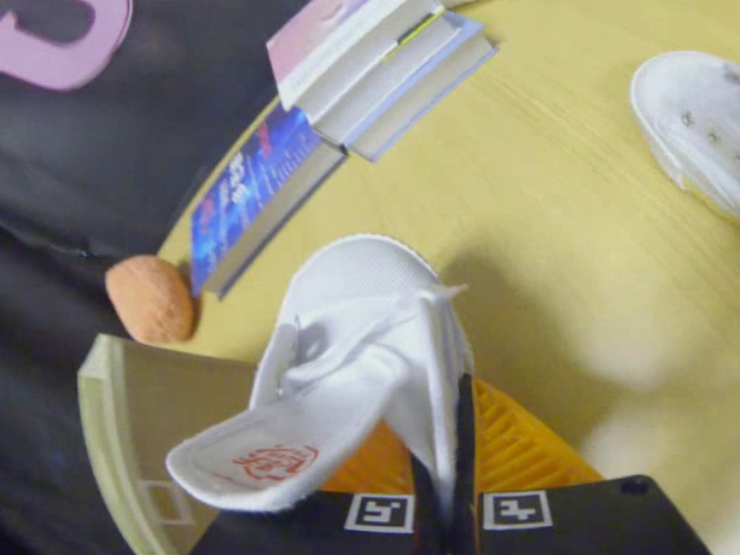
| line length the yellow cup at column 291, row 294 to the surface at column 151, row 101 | Not found. |
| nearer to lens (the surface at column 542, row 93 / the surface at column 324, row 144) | The surface at column 542, row 93. |
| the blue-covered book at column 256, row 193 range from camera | 16.0in. |
